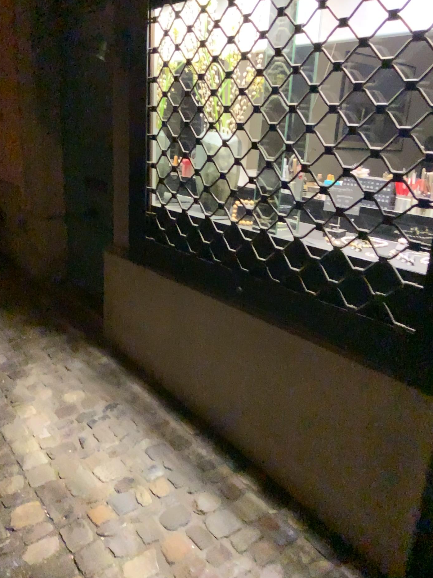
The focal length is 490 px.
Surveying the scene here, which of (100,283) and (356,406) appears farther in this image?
(100,283)

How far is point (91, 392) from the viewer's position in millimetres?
2368

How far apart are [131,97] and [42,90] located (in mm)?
1201

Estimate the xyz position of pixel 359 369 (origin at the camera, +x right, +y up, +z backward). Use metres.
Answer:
(0.45, -0.25, -1.56)

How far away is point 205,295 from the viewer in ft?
6.97

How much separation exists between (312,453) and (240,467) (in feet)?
1.18

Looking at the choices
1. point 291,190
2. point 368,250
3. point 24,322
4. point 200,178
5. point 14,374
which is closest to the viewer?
point 368,250

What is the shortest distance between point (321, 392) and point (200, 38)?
5.00ft

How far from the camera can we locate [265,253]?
1852 millimetres

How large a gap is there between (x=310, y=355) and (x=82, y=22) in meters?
2.60

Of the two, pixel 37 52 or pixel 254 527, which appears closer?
pixel 254 527

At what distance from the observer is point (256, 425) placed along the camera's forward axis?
6.47 feet

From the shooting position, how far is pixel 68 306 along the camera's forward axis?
3250 mm

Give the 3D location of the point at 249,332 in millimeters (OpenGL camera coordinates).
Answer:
(130, -169, -1937)

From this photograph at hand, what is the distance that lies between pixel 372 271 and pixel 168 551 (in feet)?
3.58

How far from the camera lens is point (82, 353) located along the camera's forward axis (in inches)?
107

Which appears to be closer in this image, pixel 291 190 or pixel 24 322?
pixel 291 190

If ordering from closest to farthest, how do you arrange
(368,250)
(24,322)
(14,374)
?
(368,250), (14,374), (24,322)

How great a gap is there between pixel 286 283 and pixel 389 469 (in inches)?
27.0

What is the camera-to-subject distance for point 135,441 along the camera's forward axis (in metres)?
2.07

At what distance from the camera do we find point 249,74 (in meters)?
1.97

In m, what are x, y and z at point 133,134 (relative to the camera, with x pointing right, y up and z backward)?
(-0.42, 0.78, -2.47)

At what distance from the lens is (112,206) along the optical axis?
2.70 meters
